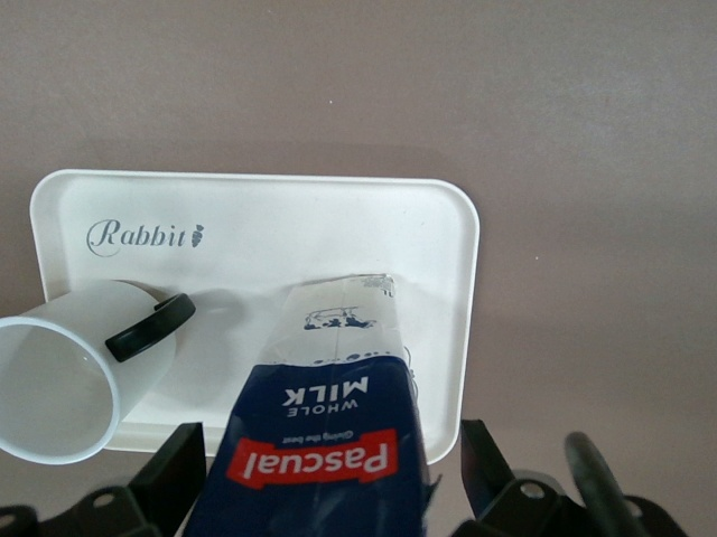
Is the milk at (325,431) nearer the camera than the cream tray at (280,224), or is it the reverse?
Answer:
The milk.
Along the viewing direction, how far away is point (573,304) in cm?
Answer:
Around 30.9 cm.
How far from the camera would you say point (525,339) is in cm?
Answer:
Around 31.8 cm.
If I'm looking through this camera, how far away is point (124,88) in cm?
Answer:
Around 28.3 cm.
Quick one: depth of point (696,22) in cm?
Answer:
Around 25.8 cm.
